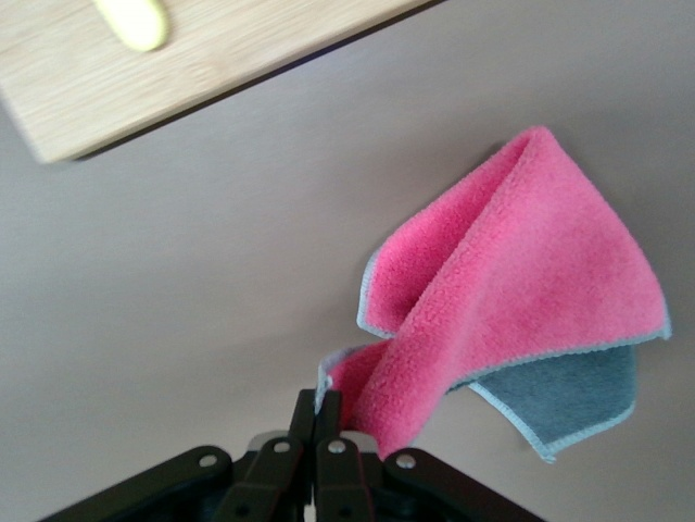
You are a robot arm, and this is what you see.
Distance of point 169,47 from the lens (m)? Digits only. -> 0.195
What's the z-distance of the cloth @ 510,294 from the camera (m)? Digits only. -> 0.193
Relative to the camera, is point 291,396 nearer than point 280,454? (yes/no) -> No
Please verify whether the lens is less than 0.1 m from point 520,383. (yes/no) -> No
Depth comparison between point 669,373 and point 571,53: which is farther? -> point 669,373
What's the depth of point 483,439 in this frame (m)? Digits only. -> 0.261
